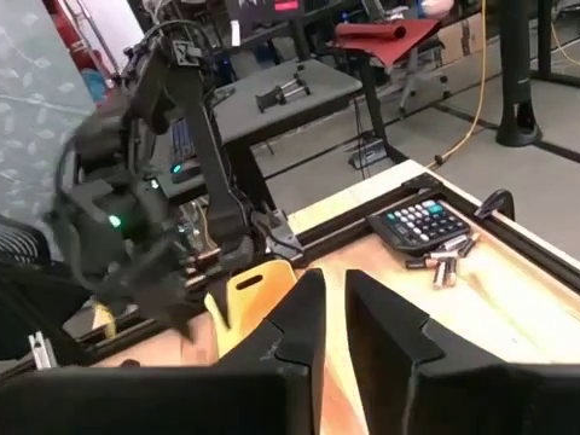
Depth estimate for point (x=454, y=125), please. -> approx. 2766mm
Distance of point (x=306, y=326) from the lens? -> approx. 71mm
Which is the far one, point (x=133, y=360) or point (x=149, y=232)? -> point (x=133, y=360)
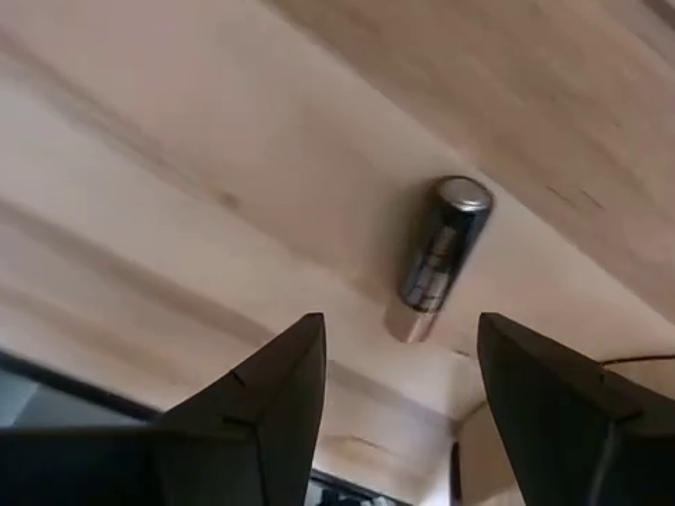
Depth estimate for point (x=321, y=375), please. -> approx. 96mm
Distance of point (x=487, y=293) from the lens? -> approx. 129mm
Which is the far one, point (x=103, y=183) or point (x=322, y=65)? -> point (x=103, y=183)
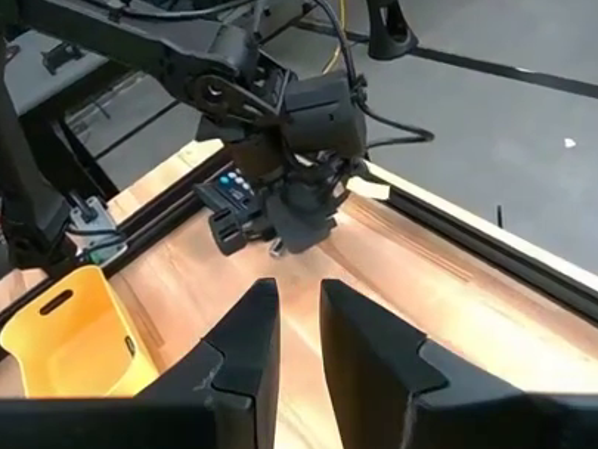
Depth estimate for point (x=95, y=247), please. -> approx. 672mm
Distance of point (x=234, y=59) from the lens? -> approx. 390mm
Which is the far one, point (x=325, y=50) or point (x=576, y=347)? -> point (x=325, y=50)
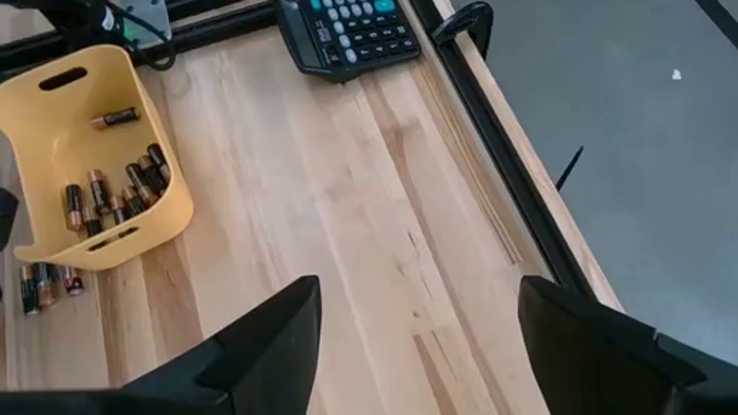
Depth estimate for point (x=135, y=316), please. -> approx. 434mm
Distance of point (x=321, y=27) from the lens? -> approx. 523mm
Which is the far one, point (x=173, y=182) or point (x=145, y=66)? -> point (x=145, y=66)
